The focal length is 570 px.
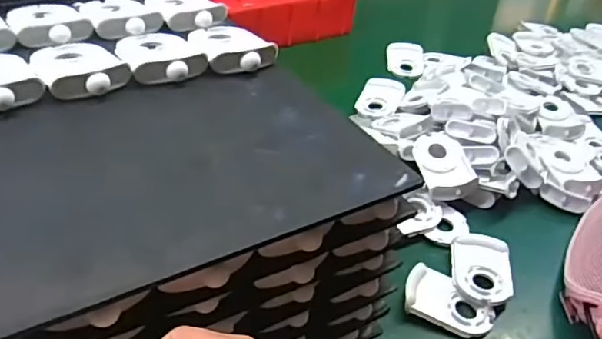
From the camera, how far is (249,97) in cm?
44.0

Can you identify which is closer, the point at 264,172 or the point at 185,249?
the point at 185,249

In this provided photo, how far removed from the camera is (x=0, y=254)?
29.0 cm

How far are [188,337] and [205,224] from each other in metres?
0.06

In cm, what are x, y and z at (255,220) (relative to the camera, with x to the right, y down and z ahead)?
(-2.6, 2.9, 32.8)

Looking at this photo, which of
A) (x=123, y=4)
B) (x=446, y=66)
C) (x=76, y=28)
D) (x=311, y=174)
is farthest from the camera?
(x=446, y=66)

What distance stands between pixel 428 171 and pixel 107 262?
42.6 cm

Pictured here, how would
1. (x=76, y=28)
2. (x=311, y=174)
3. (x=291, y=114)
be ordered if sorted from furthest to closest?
(x=76, y=28) > (x=291, y=114) > (x=311, y=174)

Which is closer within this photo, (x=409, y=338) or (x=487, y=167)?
(x=409, y=338)

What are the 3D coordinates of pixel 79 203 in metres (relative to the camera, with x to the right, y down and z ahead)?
(-0.125, 0.019, 0.327)

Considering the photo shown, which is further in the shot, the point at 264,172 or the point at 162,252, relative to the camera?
the point at 264,172

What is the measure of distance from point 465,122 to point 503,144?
0.05 metres

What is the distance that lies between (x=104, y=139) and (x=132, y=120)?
29 mm

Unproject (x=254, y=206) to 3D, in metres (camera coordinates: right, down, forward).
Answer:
(-0.027, 0.022, 0.338)

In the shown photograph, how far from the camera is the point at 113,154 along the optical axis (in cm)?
37.1

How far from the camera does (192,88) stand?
0.44 metres

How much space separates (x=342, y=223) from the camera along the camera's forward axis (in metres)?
0.37

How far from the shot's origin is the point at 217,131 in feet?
1.32

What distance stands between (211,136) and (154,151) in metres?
0.04

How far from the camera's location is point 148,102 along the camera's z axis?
0.42 metres

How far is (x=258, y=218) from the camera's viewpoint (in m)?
0.33

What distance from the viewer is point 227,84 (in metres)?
0.45

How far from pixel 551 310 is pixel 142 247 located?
17.34 inches
